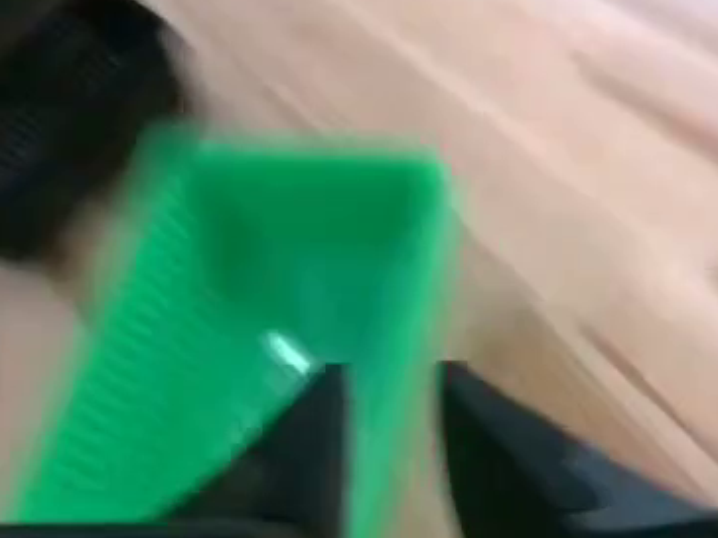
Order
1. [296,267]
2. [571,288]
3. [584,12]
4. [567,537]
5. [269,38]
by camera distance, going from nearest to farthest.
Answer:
[567,537] → [571,288] → [296,267] → [584,12] → [269,38]

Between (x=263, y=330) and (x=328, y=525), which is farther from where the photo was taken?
(x=263, y=330)

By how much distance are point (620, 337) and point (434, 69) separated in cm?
16.9

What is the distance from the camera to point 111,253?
0.343m

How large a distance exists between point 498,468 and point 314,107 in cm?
29.8

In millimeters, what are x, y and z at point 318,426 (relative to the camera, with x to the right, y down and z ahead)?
(-5, 19, 78)

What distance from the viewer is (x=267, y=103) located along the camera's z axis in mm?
362

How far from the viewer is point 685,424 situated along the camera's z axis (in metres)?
0.227

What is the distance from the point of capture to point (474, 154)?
0.305 meters

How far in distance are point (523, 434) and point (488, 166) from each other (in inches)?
9.31

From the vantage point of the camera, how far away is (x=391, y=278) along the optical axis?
0.275 meters

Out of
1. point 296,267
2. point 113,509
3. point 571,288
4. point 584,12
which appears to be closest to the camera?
point 113,509

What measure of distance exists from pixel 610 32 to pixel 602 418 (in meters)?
0.190

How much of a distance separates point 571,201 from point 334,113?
135 mm

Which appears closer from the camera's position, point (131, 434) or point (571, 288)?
point (131, 434)

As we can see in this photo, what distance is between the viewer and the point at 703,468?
0.718ft

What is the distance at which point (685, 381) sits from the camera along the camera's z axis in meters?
0.233

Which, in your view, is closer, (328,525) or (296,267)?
(328,525)

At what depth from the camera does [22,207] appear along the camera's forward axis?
0.307 meters

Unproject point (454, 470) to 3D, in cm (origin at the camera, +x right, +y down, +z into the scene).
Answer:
(1.4, 3.0, 9.4)

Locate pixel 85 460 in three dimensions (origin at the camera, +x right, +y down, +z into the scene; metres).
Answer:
(-0.095, 0.066, 0.216)

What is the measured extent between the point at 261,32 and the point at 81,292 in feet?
0.621

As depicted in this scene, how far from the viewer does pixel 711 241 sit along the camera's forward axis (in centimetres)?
25.4
